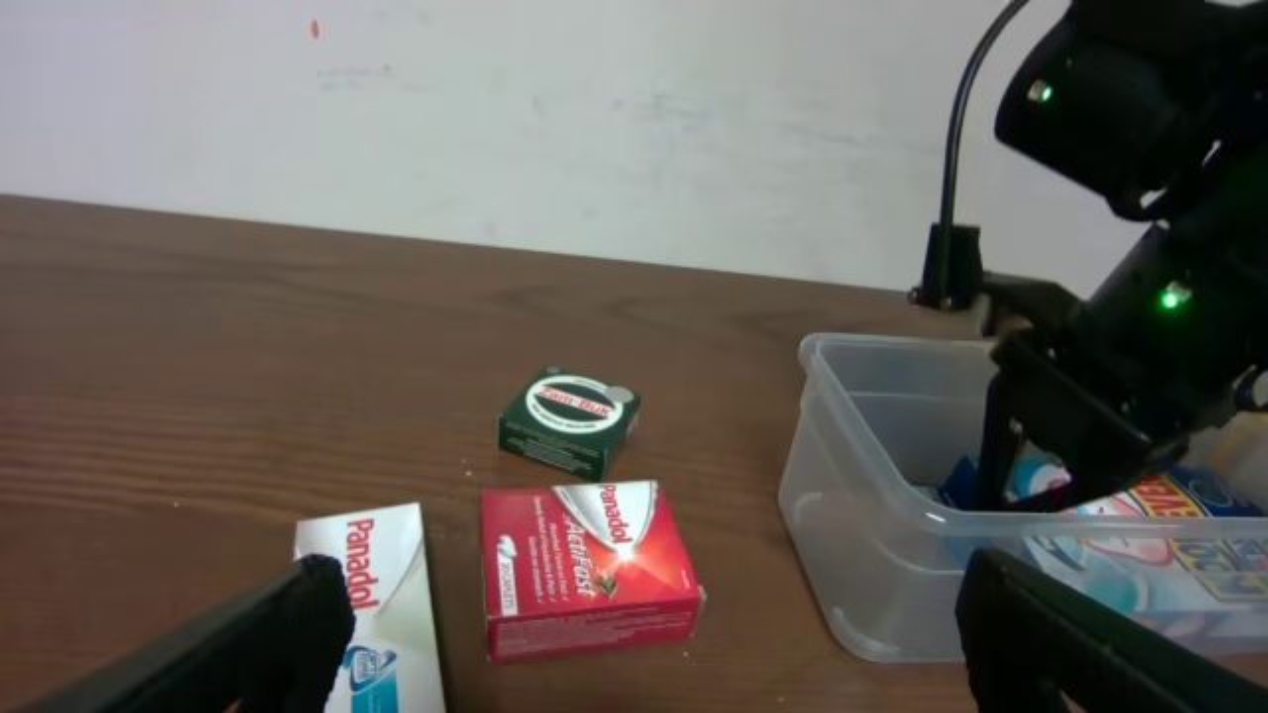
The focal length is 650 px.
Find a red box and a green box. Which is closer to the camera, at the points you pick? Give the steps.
Red box: at (591, 587), depth ≈ 26.1 cm
Green box: at (565, 424), depth ≈ 35.7 cm
Comparison: 26.1 < 35.7
Answer: red box
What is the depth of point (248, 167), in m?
0.56
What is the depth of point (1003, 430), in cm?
29.5
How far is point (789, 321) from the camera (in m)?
0.56
